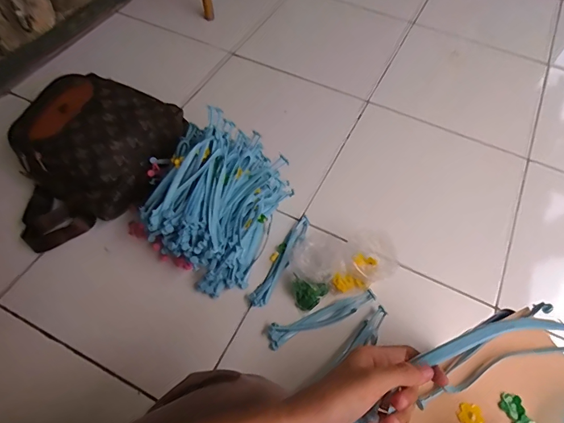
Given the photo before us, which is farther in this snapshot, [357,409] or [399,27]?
[399,27]

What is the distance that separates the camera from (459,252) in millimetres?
820

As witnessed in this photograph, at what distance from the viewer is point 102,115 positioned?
27.92 inches

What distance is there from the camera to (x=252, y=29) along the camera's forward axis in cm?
111.6

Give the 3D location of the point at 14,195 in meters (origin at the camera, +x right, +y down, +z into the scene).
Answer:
(-0.609, -0.036, 0.908)

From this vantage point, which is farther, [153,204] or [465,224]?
[465,224]

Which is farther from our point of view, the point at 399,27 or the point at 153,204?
the point at 399,27

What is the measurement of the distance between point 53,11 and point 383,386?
1.10 meters

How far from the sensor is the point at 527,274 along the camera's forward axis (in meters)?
0.77

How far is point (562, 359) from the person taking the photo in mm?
406

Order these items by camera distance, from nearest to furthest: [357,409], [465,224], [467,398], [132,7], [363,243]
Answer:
[357,409], [467,398], [363,243], [465,224], [132,7]

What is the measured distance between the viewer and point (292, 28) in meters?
1.09

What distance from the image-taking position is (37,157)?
0.70 metres

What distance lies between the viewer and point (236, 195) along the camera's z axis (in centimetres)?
67.5

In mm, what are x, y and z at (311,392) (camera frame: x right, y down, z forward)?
(22, 135, 291)

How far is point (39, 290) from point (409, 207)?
0.76 metres

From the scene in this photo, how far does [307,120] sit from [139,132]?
0.37m

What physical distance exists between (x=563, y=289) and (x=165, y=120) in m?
0.86

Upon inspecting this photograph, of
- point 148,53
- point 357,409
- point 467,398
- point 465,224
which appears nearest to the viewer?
point 357,409

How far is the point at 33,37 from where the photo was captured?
947mm

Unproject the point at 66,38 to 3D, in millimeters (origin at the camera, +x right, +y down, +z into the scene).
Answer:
(-542, -436, 998)

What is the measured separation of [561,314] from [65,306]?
94.4cm

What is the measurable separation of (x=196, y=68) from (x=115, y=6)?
0.30 m
